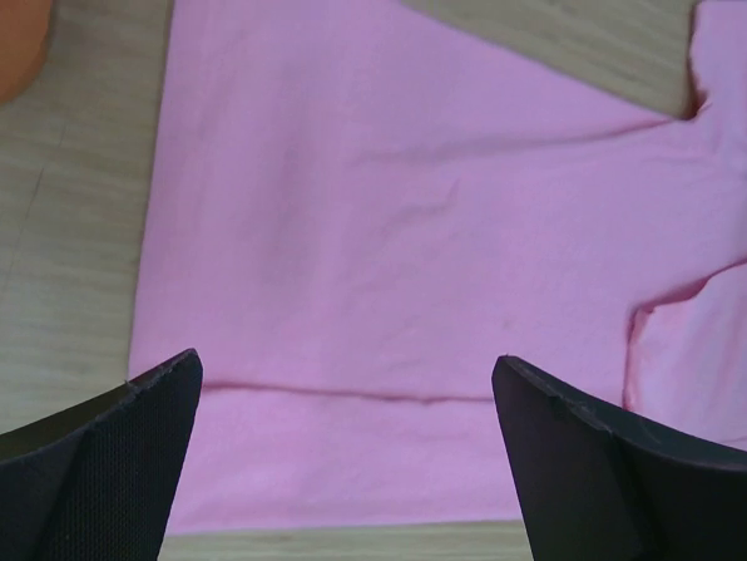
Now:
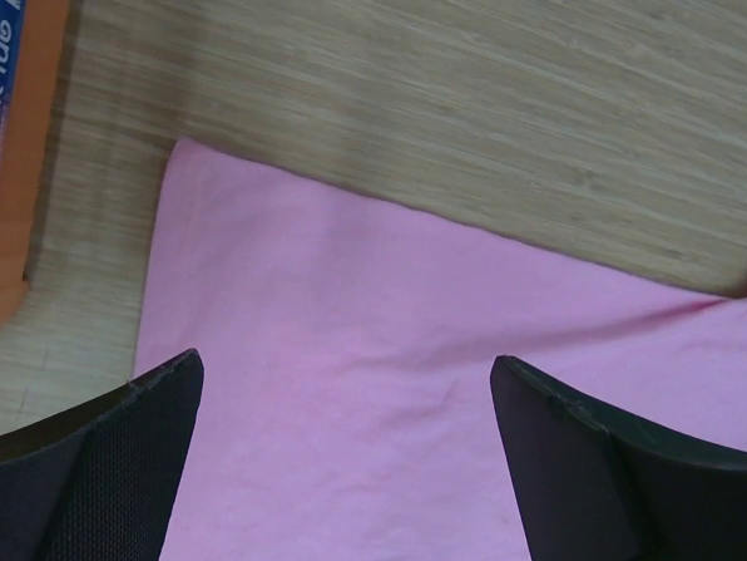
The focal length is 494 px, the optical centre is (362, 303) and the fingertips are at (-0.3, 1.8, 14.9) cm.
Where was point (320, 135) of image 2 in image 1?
out of view
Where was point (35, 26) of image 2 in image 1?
out of view
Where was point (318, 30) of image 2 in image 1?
out of view
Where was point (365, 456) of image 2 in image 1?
[378, 254]
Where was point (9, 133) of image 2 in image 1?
out of view
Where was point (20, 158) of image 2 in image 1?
out of view
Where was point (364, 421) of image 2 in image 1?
[376, 217]
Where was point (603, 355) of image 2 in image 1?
[579, 164]
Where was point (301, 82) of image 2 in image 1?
out of view
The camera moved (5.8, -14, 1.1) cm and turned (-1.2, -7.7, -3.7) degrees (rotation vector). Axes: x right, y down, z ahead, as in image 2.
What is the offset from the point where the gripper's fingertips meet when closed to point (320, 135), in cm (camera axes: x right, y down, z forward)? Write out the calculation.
Match in image 1: out of view, so can't triangulate
Depth by eye ≈ 28.9 cm
Right of the camera = (x - centre x) · depth / focal length = (320 - 362) · 28.9 / 494 = -2.5 cm
Down from the camera = (y - centre y) · depth / focal length = (135 - 303) · 28.9 / 494 = -9.8 cm
From the fingertips = (right, down, depth) - fingertips = (-2.5, -9.8, 28.9) - (-0.3, 1.8, 14.9) = (-2.2, -11.6, 14.0) cm
Between the fingers? no
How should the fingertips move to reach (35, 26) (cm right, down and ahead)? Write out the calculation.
Match in image 1: out of view, so can't triangulate
Depth by eye ≈ 21.0 cm
Right of the camera ≈ -14.1 cm
Down from the camera ≈ -11.9 cm
From the fingertips = (right, down, depth) - fingertips = (-14.1, -11.9, 21.0) - (-0.3, 1.8, 14.9) = (-13.8, -13.7, 6.1) cm
Between the fingers? no
